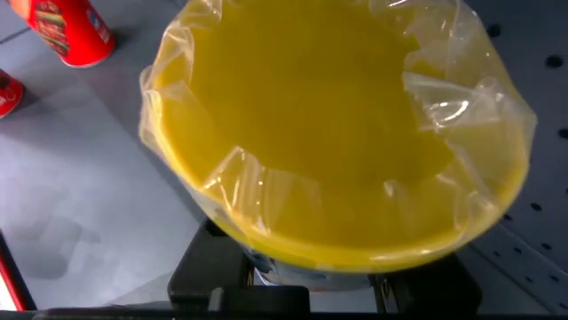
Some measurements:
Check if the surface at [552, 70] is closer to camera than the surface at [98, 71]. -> yes
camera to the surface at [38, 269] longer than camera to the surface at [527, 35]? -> yes
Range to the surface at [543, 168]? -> about 0.151 m
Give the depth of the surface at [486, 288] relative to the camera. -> about 0.222 m
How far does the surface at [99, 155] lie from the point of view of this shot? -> about 0.290 m
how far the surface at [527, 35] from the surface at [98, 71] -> about 0.389 m
